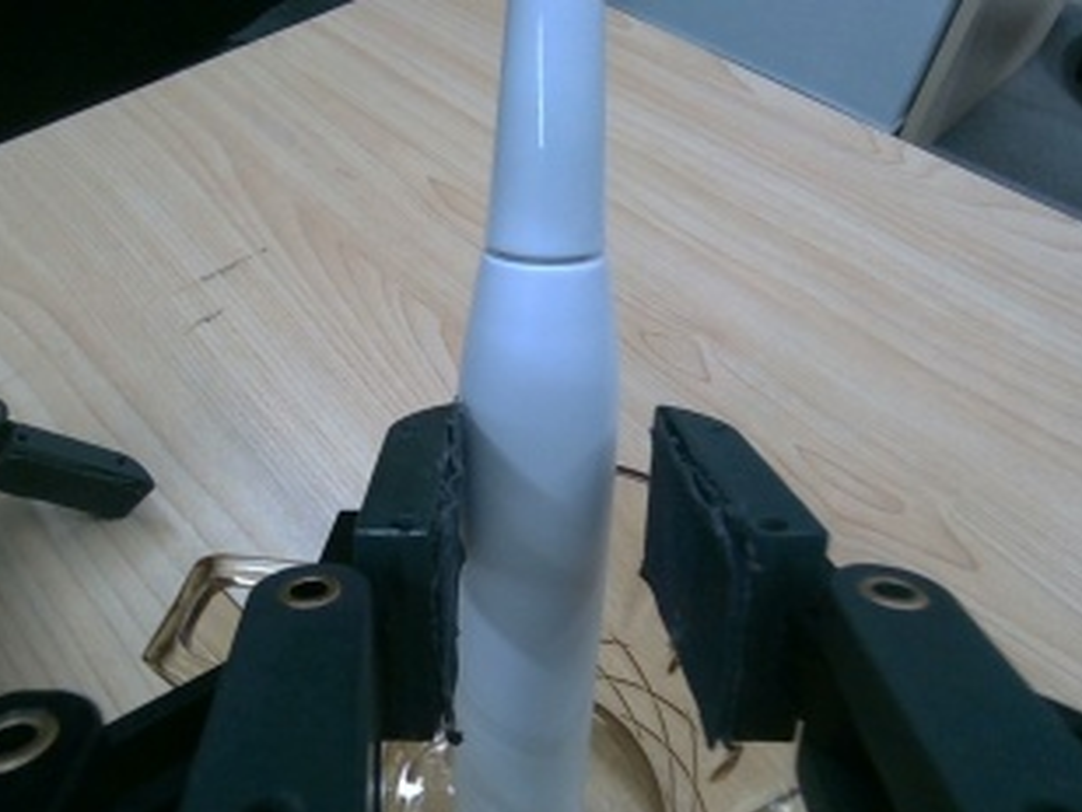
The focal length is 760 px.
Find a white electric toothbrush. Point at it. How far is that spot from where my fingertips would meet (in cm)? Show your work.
Where the fingertips would meet: pixel (552, 463), depth ≈ 11.2 cm
White electric toothbrush: pixel (537, 393), depth ≈ 9.1 cm
Forward = object depth - fingertip depth = 9.1 - 11.2 = -2.1 cm
Right of the fingertips ≈ -0.3 cm
Down from the fingertips ≈ -1.0 cm
Straight-line distance = sqrt(forward^2 + right^2 + down^2) = sqrt((-2.1)^2 + (-0.3)^2 + (-1.0)^2) = 2.3 cm
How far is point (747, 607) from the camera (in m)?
0.072
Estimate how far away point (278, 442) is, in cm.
25.4
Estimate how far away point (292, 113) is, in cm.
37.0
